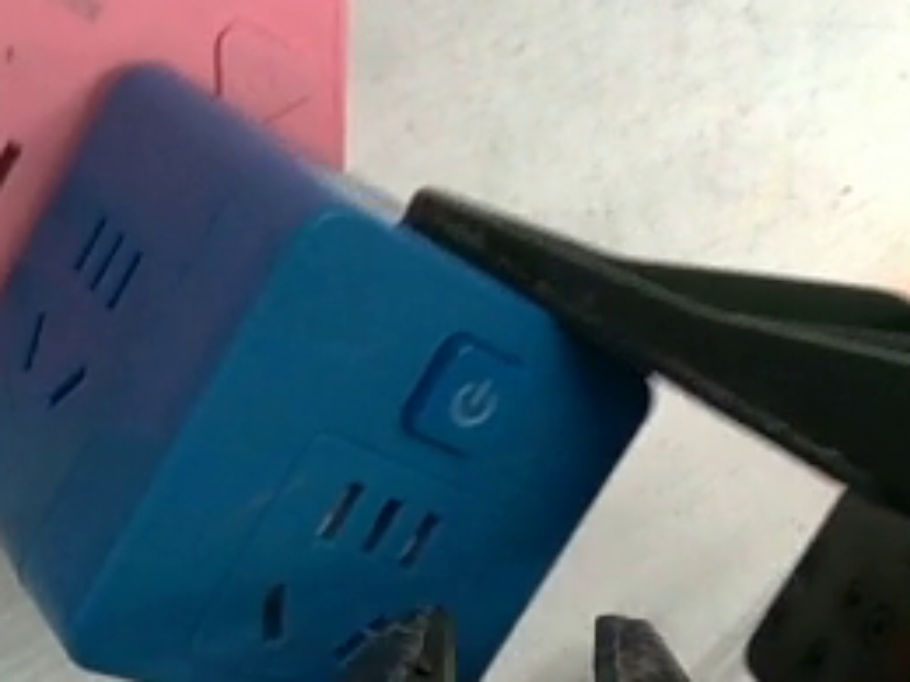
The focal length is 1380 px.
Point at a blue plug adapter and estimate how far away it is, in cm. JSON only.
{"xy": [253, 428], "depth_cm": 15.0}
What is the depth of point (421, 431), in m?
0.16
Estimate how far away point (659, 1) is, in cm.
29.1
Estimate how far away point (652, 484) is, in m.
0.34
